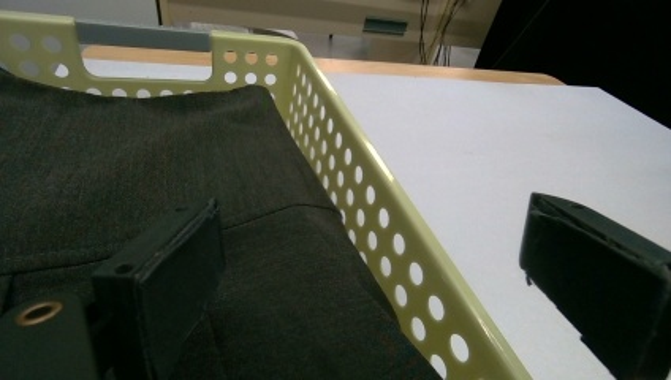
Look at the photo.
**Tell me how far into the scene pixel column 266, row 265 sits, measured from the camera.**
12.8 cm

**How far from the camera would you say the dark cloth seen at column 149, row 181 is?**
14.4 cm

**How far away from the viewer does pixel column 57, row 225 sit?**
11.7 cm

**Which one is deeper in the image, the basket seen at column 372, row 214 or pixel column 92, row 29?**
pixel column 92, row 29

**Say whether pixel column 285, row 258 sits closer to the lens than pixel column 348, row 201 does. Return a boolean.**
true

